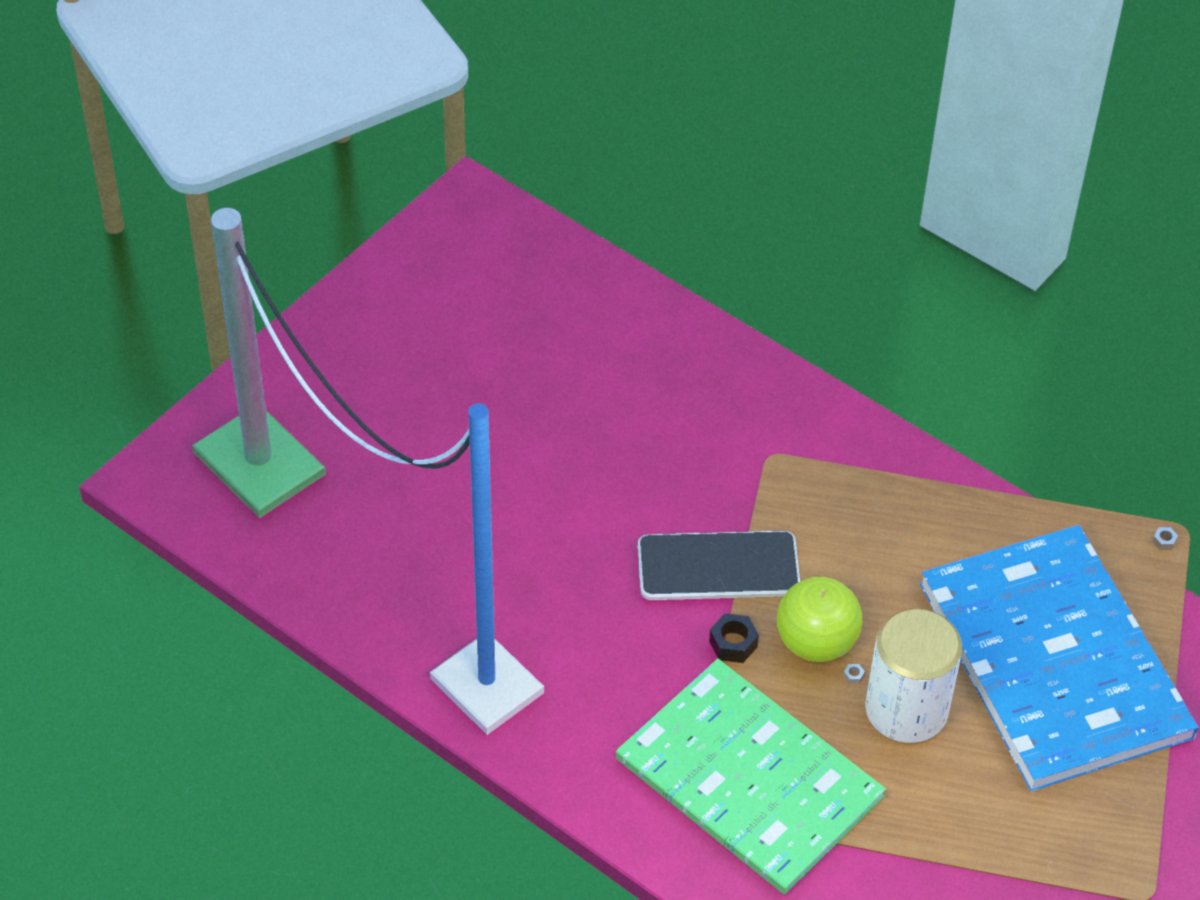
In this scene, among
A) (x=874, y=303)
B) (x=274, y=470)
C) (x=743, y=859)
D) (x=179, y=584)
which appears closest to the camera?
(x=743, y=859)

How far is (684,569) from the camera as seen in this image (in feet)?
8.227

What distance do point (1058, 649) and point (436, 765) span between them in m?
1.232

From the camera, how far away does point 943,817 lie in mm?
2359

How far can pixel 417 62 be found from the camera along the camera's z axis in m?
3.622

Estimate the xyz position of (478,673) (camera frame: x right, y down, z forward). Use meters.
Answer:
(-0.108, 0.199, 2.414)

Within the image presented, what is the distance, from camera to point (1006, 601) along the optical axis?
247.7 centimetres

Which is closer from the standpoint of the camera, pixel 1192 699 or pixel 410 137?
pixel 1192 699

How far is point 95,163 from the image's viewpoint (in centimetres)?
393.1

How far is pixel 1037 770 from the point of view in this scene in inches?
93.19

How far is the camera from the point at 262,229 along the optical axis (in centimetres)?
405.4

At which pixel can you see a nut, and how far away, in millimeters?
[736,627], 2466 millimeters

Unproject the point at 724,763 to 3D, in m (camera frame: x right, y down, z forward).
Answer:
(0.109, 0.274, 2.374)

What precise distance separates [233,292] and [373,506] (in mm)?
287

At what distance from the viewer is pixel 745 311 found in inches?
156.26

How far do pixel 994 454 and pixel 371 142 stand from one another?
1084mm

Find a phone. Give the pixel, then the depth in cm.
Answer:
(717,565), 251.1 cm

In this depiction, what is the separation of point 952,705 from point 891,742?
6.9cm

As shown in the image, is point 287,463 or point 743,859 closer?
point 743,859
